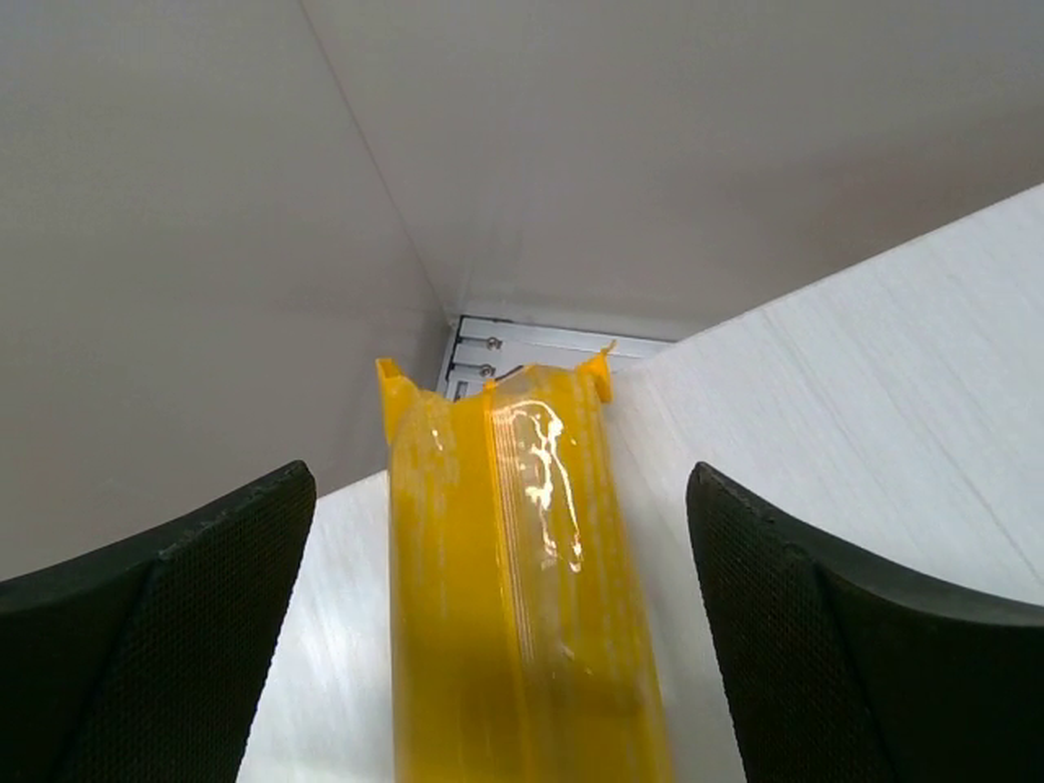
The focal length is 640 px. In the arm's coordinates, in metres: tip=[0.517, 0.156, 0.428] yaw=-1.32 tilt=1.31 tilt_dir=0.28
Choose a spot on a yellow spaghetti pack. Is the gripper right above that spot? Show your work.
Yellow spaghetti pack: pixel (524, 669)
Spot straight below the gripper: (508, 496)
Error right in the image ≈ 0.005 m
Error up in the image ≈ -0.042 m
Image right, in the arm's axes = (cos(yaw), sin(yaw)) = (cos(-1.32), sin(-1.32)) = (0.248, -0.969)
Image up, in the arm's axes = (-sin(yaw), cos(yaw)) = (0.969, 0.248)
Move = error right * image right + error up * image up = 0.005 * (0.248, -0.969) + (-0.042) * (0.969, 0.248) = (-0.039, -0.015) m
New position = tip + move = (0.517, 0.156) + (-0.039, -0.015) = (0.478, 0.141) m
Length of the move = sqrt((-0.039)^2 + (-0.015)^2) = 0.042 m
Lined up (within 0.02 m)? 0.042 >= 0.02, so no
